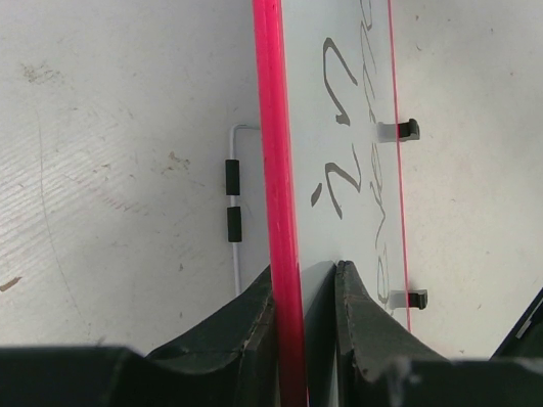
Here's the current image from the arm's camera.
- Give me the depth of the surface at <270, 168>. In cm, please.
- 10.1 centimeters
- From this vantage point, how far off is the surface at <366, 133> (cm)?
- 21.7 centimeters
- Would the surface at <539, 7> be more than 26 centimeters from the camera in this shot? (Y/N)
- Y
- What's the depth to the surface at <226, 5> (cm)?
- 34.3 centimeters
